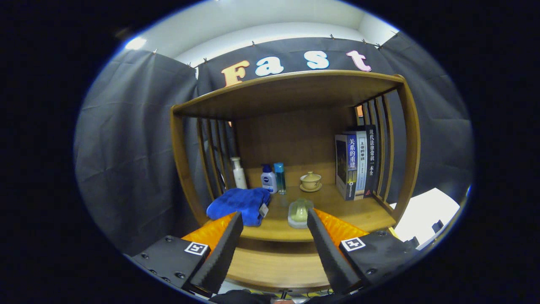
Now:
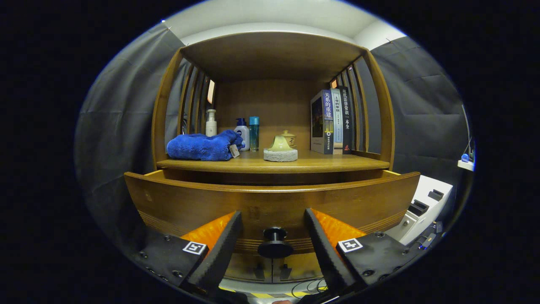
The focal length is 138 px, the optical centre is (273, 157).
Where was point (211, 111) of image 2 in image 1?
[235, 160]
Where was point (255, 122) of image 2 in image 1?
[280, 170]
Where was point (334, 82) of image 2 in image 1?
[359, 107]
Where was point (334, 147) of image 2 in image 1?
[355, 195]
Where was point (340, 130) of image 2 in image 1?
[363, 178]
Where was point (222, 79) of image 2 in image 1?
[237, 118]
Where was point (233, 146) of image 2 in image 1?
[263, 206]
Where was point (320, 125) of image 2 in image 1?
[344, 171]
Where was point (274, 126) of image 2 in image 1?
[298, 165]
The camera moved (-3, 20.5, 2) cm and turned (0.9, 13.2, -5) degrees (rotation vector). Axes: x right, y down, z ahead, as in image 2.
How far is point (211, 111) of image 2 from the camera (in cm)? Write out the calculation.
In image 1: (235, 160)
Lens distortion: too large to triangulate
Depth by eye ≈ 48.2 cm
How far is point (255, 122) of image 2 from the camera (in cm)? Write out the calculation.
In image 1: (280, 170)
Lens distortion: too large to triangulate
Depth by eye ≈ 50.0 cm
